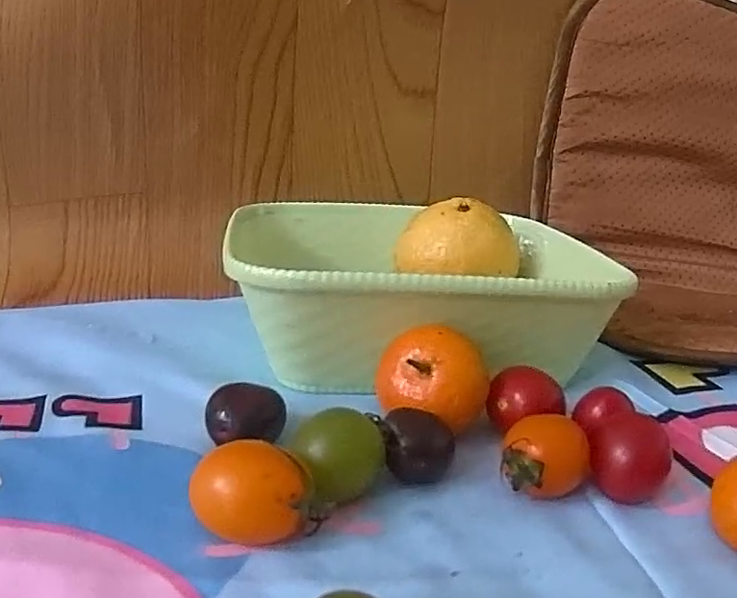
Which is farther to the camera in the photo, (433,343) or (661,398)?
(661,398)

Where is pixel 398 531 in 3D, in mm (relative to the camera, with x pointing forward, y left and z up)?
(204, -9, -68)

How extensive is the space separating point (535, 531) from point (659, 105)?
348mm

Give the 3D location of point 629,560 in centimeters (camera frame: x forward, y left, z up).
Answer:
(19.5, -7.9, -7.6)

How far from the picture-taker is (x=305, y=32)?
403mm

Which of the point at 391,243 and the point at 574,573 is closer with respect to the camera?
the point at 574,573

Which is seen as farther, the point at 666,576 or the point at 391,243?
the point at 391,243

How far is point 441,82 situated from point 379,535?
0.316 m

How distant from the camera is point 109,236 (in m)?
0.419

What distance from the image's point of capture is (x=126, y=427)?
252 mm

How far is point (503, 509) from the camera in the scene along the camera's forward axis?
21.7 centimetres

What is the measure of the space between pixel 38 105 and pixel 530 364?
1.023ft

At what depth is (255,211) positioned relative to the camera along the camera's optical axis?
1.297 ft

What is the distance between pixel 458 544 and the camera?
199mm

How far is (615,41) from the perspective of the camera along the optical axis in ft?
1.415

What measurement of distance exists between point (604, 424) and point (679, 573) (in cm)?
5.7

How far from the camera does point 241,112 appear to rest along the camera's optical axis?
1.370 feet

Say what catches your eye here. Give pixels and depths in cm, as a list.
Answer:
- lemon (458, 237): 36.2 cm
- pale green plastic bowl (333, 337): 27.0 cm
